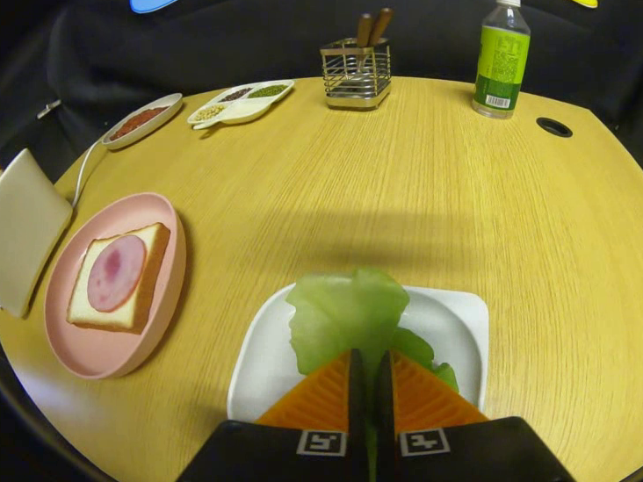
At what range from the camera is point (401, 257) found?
199 millimetres

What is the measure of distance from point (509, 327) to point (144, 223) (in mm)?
339

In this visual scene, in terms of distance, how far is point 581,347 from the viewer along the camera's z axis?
0.388 ft

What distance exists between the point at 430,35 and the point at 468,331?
57.2 centimetres

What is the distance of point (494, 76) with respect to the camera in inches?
9.92

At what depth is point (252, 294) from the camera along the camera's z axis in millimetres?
206

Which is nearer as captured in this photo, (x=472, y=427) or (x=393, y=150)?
(x=472, y=427)

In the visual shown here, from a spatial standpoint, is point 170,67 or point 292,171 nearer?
point 292,171

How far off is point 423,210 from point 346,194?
0.071 meters

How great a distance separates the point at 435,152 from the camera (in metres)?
0.269

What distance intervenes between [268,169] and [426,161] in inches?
6.57

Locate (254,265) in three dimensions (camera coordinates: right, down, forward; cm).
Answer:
(-5.4, 2.2, 22.3)

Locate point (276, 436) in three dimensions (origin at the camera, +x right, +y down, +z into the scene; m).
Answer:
(-0.017, 0.066, 0.066)

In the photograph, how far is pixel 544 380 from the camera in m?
0.116

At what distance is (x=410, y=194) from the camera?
237 millimetres

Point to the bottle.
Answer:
(502, 58)

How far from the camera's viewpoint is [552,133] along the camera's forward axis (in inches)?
10.44

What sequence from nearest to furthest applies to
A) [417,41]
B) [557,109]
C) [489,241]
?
[489,241]
[557,109]
[417,41]
